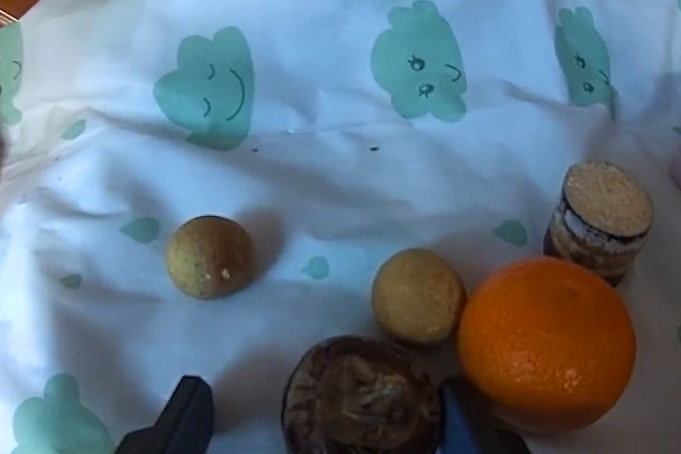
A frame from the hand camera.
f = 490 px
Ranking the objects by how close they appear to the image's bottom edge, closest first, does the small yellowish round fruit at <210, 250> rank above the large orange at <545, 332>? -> no
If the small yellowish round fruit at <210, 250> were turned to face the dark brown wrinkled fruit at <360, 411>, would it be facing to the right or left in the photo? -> right
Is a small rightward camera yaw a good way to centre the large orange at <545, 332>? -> yes
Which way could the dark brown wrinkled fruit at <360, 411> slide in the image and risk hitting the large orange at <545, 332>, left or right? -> right
